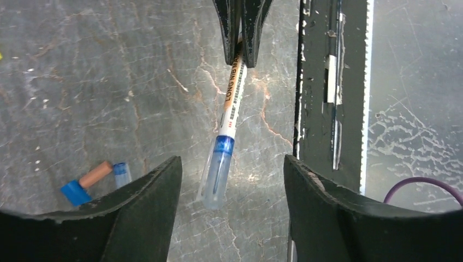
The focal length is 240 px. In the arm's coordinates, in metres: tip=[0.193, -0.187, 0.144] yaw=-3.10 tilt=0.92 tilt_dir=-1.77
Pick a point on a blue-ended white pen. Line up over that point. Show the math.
Blue-ended white pen: at (219, 159)
Where the gripper would land: (232, 161)
Offset right in the image ~ -0.010 m
Offset up in the image ~ 0.002 m
Image right, in the arm's axes = (cos(yaw), sin(yaw)) = (cos(-3.10), sin(-3.10)) = (-0.999, -0.042)
Image up, in the arm's axes = (-sin(yaw), cos(yaw)) = (0.042, -0.999)
Move = offset right * image right + offset up * image up = -0.010 * (-0.999, -0.042) + 0.002 * (0.042, -0.999) = (0.010, -0.002) m
New position = tip + move = (0.193, -0.187) + (0.010, -0.002) = (0.203, -0.189) m
Length of the move = sqrt(0.010**2 + (-0.002)**2) = 0.010 m
Already lined up (within 0.02 m)? 0.010 < 0.02, so yes
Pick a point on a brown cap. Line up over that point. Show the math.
Brown cap: at (103, 169)
Where the gripper would land: (232, 161)
Offset right in the image ~ -0.101 m
Offset up in the image ~ -0.019 m
Image right, in the arm's axes = (cos(yaw), sin(yaw)) = (cos(-3.10), sin(-3.10)) = (-0.999, -0.042)
Image up, in the arm's axes = (-sin(yaw), cos(yaw)) = (0.042, -0.999)
Move = offset right * image right + offset up * image up = -0.101 * (-0.999, -0.042) + (-0.019) * (0.042, -0.999) = (0.100, 0.023) m
New position = tip + move = (0.193, -0.187) + (0.100, 0.023) = (0.293, -0.164) m
Length of the move = sqrt(0.100**2 + 0.023**2) = 0.103 m
Already lined up (within 0.02 m)? 0.103 >= 0.02, so no
